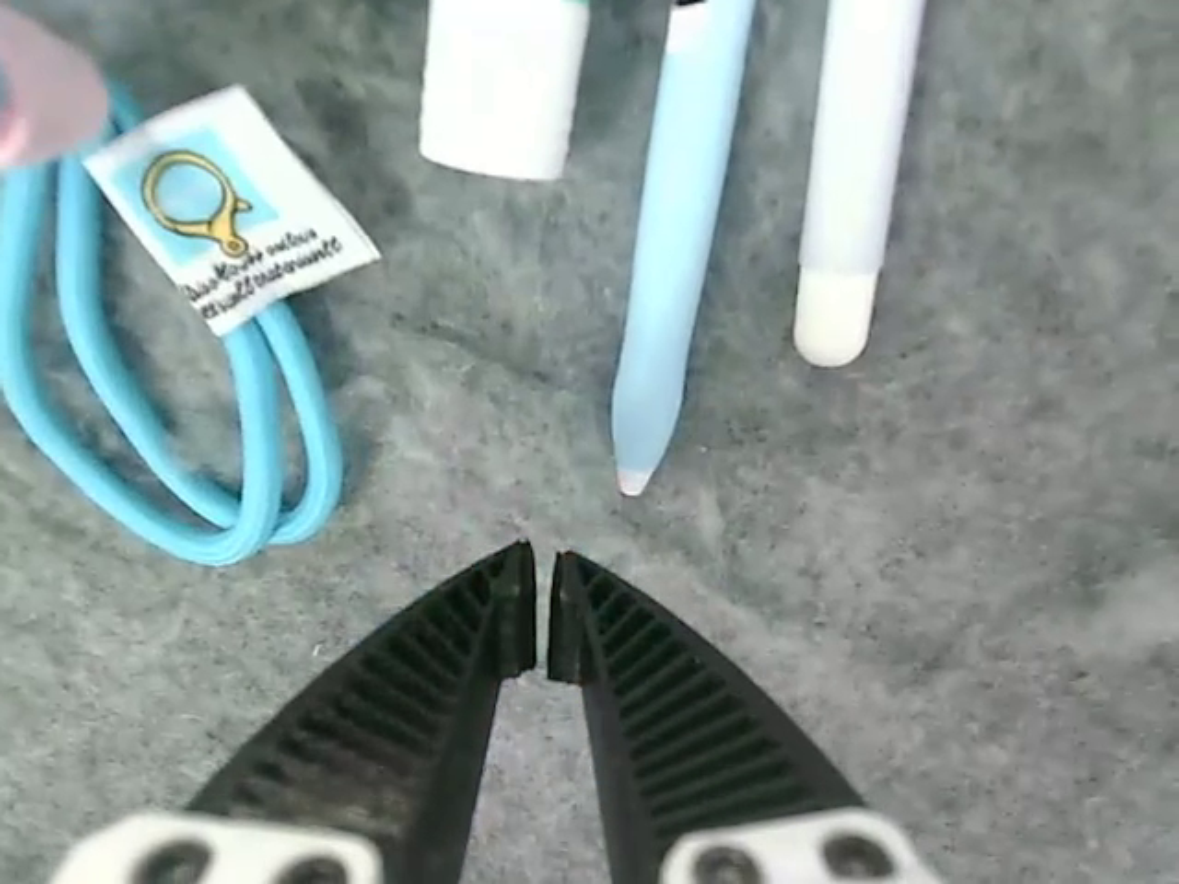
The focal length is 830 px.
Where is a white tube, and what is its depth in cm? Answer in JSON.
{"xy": [498, 85], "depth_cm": 10.5}
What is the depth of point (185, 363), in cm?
13.9
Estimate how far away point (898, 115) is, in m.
0.114
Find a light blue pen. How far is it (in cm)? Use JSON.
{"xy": [680, 238], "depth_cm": 12.1}
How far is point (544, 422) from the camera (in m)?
0.143
